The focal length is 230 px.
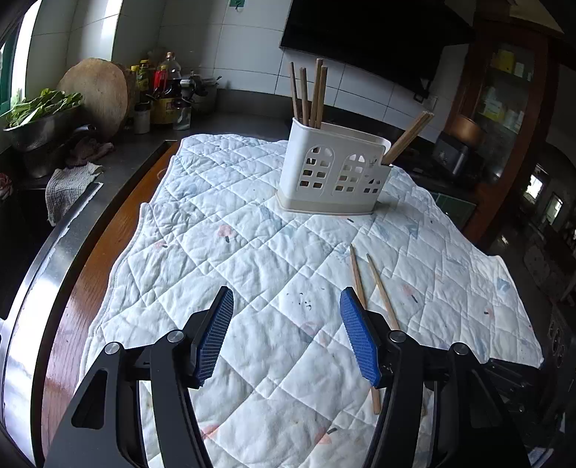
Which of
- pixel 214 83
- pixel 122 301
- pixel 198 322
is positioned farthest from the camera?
pixel 214 83

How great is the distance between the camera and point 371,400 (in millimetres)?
165

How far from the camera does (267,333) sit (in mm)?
208

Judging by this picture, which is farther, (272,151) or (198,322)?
(272,151)

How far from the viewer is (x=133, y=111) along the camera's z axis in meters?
0.564

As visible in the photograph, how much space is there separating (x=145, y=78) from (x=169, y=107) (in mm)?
196

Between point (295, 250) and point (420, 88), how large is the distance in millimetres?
1337

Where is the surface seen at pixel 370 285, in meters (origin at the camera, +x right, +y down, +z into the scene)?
(0.109, 0.068, 0.285)

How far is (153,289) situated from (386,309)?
0.274 metres

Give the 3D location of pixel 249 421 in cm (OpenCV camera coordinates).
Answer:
(-3.1, 15.2, 13.7)

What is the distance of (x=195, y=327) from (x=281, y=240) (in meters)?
0.243

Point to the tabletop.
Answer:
(80, 302)

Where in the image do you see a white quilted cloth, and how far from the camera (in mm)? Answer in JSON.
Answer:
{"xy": [218, 261], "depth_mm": 265}

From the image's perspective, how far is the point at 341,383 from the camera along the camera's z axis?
17.8 cm

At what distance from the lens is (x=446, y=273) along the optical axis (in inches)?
13.48

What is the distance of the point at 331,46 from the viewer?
814 mm

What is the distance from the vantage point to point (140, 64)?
55.1 cm

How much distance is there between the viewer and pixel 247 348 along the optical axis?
191 millimetres
